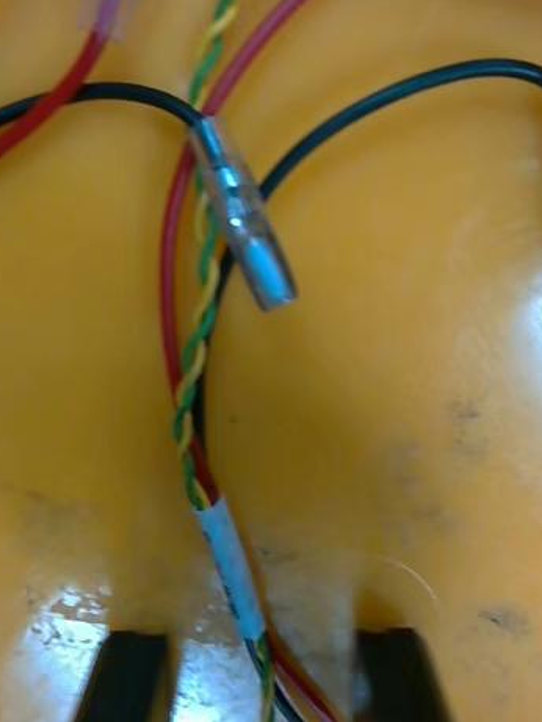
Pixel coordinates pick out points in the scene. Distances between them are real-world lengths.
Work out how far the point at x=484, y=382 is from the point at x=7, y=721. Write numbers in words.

Nine centimetres

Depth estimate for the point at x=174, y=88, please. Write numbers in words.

Seven centimetres

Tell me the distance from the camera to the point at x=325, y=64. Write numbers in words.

Seven centimetres

